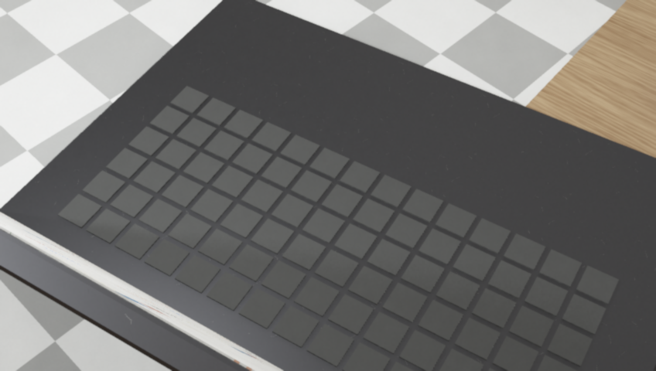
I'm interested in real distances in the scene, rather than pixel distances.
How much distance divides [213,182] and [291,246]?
6.0 centimetres

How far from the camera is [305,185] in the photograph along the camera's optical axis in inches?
17.38

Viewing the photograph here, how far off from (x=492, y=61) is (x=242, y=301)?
0.774 feet

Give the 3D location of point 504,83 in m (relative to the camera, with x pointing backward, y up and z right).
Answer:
(-0.513, 0.064, 0.110)

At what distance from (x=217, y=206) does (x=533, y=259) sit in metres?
0.163

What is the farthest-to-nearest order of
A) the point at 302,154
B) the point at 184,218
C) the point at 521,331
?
the point at 302,154
the point at 184,218
the point at 521,331

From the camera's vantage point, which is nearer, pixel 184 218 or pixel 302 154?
pixel 184 218

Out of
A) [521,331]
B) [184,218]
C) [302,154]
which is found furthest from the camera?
[302,154]

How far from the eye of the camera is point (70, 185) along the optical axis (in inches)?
17.42

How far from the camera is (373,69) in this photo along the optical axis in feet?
1.639

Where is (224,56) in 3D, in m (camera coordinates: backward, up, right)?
(-0.507, 0.079, -0.063)

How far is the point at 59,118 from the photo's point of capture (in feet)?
1.619

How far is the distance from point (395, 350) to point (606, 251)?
0.400ft

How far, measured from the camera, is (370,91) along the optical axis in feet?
1.600

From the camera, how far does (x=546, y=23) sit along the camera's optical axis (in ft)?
1.800

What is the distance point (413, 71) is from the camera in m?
0.499

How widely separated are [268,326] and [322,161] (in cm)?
10.5

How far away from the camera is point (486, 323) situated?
1.281 ft

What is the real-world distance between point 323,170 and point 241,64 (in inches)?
3.88

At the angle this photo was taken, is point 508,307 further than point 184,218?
No

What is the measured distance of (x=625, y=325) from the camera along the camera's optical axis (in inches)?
15.34

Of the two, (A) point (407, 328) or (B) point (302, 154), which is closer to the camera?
(A) point (407, 328)

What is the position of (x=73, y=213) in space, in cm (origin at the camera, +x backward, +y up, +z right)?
(-42.9, -1.5, -13.2)
